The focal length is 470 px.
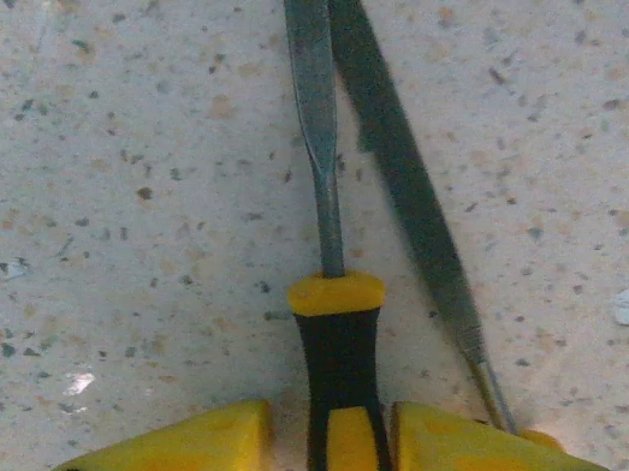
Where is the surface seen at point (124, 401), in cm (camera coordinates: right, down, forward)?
(-3.7, 3.3, 9.0)

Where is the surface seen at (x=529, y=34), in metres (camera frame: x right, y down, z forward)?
(0.039, -0.036, 0.085)

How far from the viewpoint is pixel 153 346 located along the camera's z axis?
0.089 meters

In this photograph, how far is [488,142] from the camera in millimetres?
87

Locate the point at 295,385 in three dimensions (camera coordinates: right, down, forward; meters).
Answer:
(-0.004, 0.030, 0.091)

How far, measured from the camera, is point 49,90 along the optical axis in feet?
0.269

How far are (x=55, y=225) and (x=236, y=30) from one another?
1.87 inches

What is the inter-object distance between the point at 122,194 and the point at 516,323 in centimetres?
8.0

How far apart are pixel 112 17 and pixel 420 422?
8.6cm

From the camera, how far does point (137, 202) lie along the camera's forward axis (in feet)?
0.280

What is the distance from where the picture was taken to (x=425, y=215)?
0.282 feet

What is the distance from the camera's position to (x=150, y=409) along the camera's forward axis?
9.1 cm

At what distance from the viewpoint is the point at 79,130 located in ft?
0.273

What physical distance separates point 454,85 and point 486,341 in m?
0.050

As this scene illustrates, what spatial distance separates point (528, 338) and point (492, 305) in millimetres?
11

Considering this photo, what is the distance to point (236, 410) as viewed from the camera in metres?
0.083

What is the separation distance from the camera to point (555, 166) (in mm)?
88
